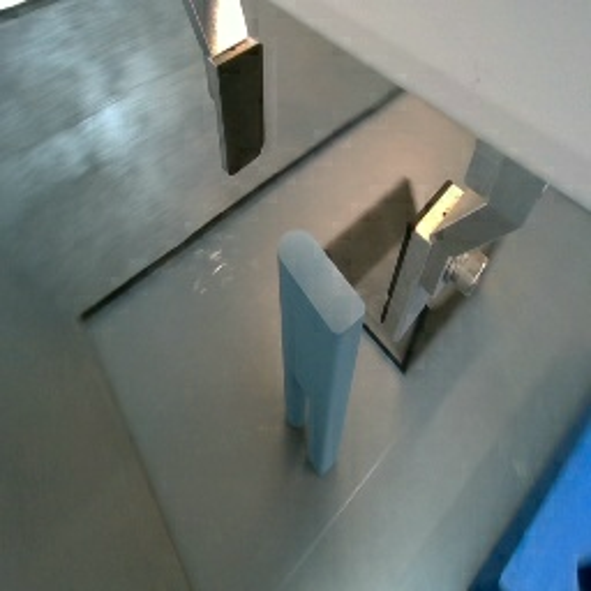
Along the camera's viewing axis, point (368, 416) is 300 mm out.
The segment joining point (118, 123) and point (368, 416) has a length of 315 mm.
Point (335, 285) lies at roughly 173 mm from the camera.
